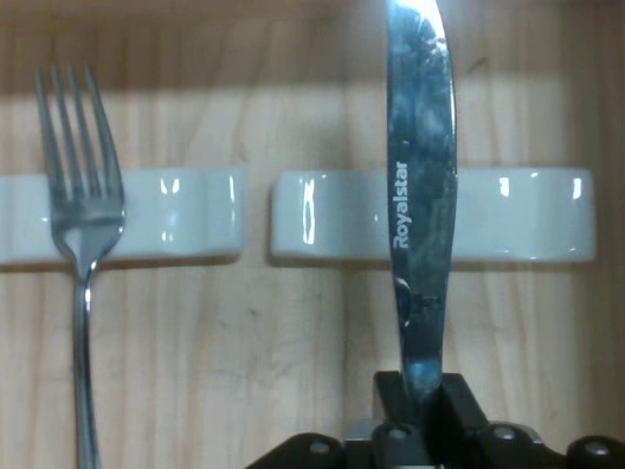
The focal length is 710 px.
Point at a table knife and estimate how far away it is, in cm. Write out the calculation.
Location: (421, 225)
Edges: (388, 218), (455, 218)
Apparent span = 455 - 388 = 67 px
Actual span: about 1.5 cm
Depth = focal length * actual span / apparent span = 710 * 1.5 / 67 = 15.9 cm
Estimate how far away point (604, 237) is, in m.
0.26
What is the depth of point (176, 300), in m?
0.27
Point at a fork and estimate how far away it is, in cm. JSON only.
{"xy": [82, 295], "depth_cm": 27.2}
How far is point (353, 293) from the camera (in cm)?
26.7
